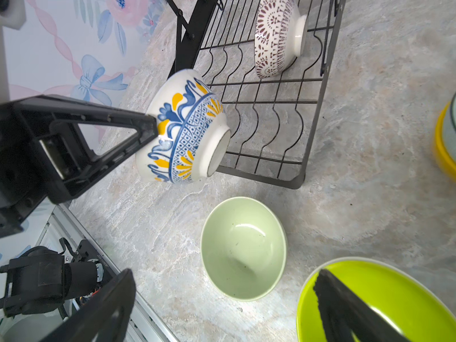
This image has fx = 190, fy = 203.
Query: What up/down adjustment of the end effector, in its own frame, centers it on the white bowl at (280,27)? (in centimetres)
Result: up 13.5 cm
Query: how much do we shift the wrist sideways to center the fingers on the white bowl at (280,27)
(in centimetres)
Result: right 7.2 cm
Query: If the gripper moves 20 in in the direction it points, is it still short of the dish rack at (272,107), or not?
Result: no
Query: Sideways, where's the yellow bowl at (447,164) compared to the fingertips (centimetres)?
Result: right 21.0 cm
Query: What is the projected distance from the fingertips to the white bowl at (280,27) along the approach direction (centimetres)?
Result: 26.2 cm
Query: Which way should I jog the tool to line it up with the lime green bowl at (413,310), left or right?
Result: right
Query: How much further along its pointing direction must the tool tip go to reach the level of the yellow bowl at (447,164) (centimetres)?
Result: 10.6 cm
